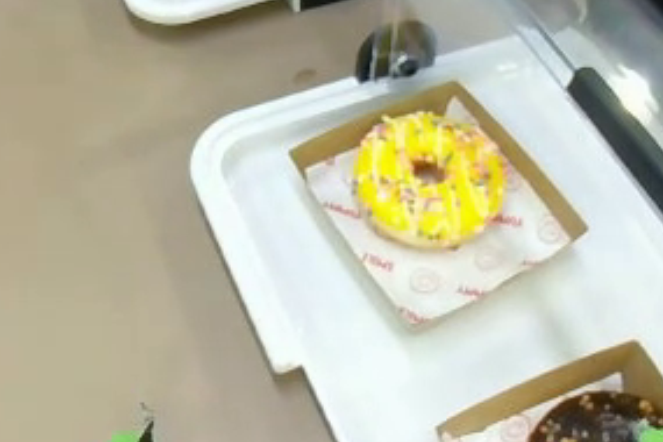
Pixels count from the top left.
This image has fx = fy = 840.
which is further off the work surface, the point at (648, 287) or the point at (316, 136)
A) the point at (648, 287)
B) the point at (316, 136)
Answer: B)
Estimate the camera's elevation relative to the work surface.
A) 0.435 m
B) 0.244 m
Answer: A)
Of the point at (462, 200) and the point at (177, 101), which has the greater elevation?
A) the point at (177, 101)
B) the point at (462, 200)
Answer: B)
